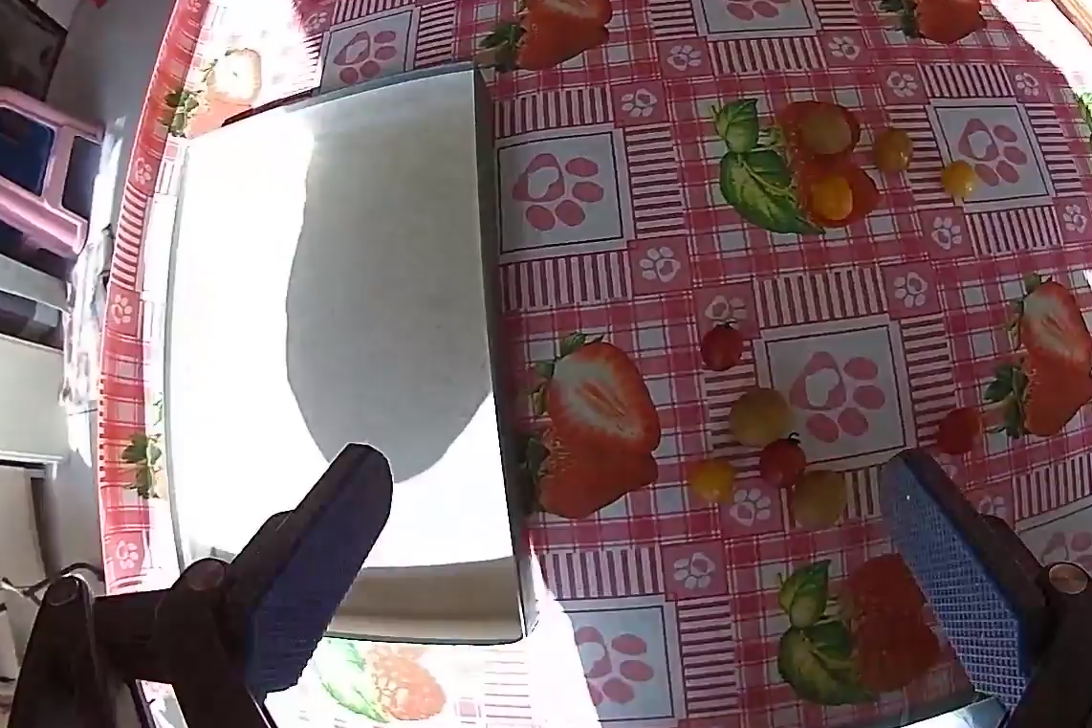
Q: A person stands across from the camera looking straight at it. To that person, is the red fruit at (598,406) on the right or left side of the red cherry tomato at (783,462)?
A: right
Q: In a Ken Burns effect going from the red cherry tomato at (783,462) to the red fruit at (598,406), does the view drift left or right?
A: left
